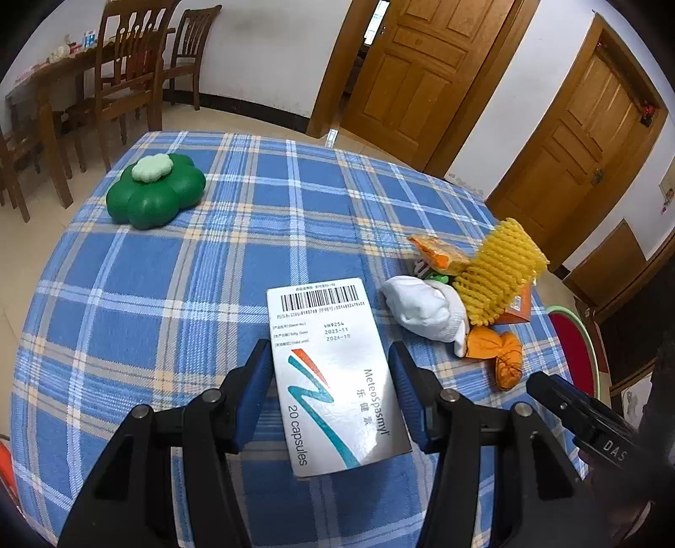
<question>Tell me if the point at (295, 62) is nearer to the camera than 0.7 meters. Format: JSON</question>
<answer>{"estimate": false}</answer>
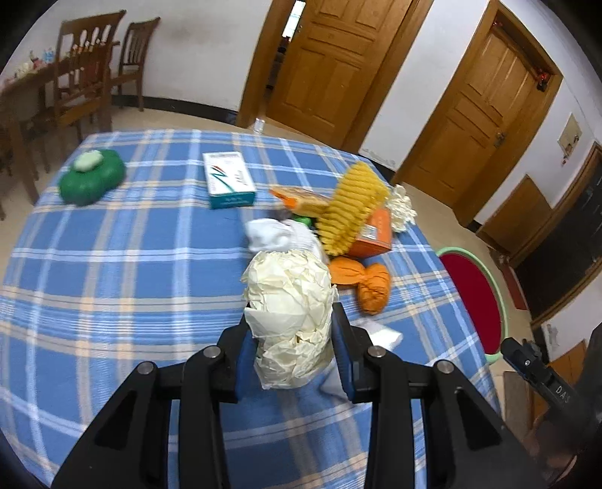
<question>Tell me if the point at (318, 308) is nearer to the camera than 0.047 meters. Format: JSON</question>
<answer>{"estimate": false}</answer>
